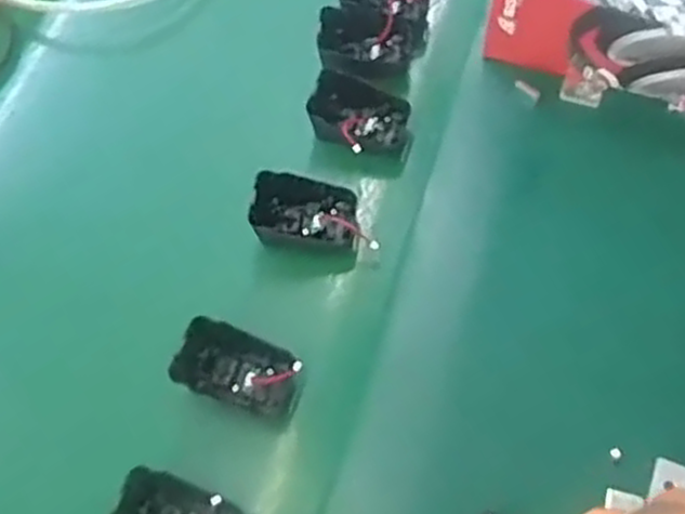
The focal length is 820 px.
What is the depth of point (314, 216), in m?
0.530
